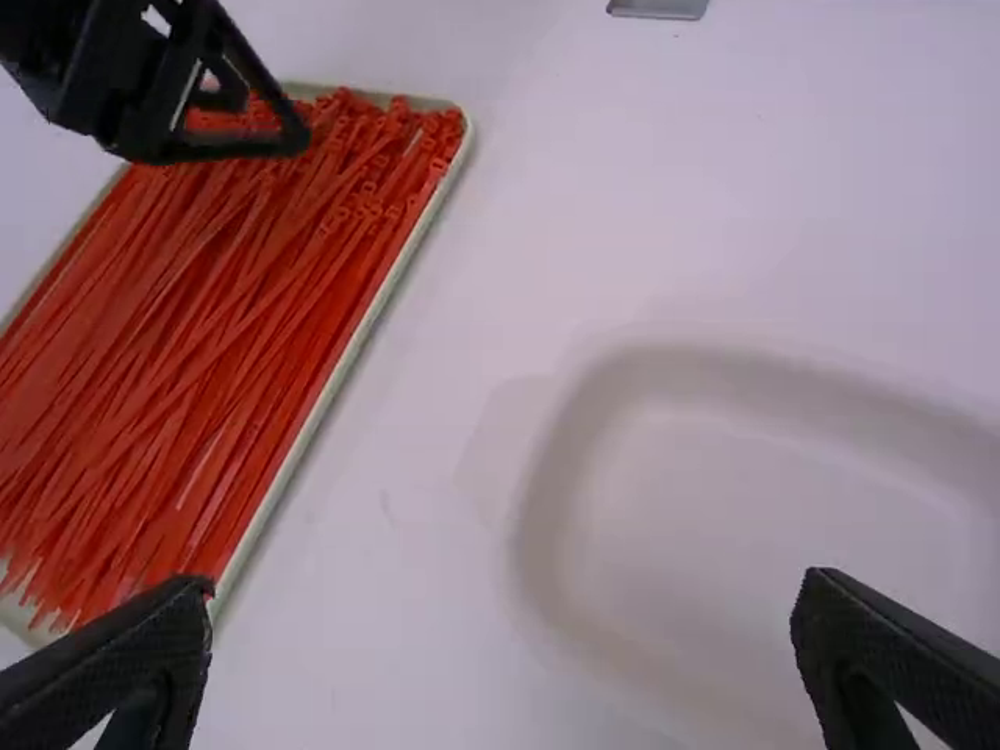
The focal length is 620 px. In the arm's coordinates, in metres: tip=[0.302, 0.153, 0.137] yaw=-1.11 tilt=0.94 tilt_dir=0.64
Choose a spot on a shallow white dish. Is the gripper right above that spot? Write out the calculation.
Shallow white dish: pixel (735, 517)
Where the gripper would land: (611, 656)
Gap right in the image ~ 0.055 m
Gap up in the image ~ 0.052 m
Image right, in the arm's axes = (cos(yaw), sin(yaw)) = (cos(-1.11), sin(-1.11)) = (0.445, -0.896)
Image up, in the arm's axes = (-sin(yaw), cos(yaw)) = (0.896, 0.445)
Move = gap right * image right + gap up * image up = 0.055 * (0.445, -0.896) + 0.052 * (0.896, 0.445) = (0.071, -0.026) m
New position = tip + move = (0.302, 0.153) + (0.071, -0.026) = (0.373, 0.127) m
Length of the move = sqrt(0.071**2 + (-0.026)**2) = 0.076 m
Lined up (within 0.02 m)? 0.076 >= 0.02, so no
